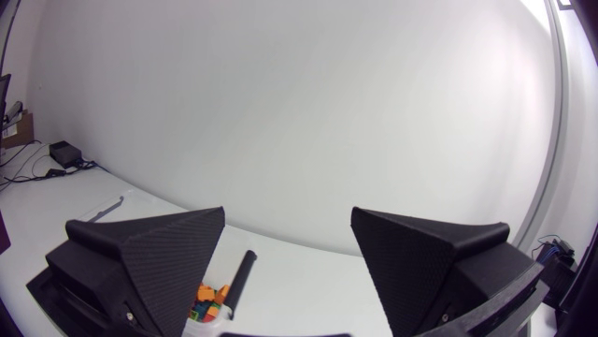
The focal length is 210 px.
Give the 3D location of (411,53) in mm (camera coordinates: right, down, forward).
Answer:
(307, -263, 429)

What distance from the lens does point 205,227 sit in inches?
3.02

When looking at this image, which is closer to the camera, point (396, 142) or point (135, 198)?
point (135, 198)

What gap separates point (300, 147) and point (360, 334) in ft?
1.529

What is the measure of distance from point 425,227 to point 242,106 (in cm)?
51.5

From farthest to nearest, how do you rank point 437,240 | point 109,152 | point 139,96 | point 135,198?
point 109,152 → point 139,96 → point 135,198 → point 437,240

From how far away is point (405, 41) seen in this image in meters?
0.423

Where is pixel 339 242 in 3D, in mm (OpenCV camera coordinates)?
(147, 256, 593)

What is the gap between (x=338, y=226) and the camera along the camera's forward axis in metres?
0.577

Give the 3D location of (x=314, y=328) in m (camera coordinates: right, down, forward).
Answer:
(0.048, 0.340, 0.323)

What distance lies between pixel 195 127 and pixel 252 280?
424mm

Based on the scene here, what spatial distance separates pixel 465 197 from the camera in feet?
1.660

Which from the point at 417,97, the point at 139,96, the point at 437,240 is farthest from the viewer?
the point at 139,96

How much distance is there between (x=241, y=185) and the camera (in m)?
0.579

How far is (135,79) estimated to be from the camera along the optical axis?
1.742 feet

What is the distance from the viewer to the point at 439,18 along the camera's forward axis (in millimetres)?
382

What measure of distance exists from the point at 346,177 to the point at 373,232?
1.537 feet

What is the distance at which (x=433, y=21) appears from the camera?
1.279 ft

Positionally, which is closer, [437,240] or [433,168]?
[437,240]

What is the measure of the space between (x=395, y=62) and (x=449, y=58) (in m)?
0.182

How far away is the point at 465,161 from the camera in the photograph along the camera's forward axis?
47.9cm

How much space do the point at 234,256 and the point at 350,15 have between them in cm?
62.3
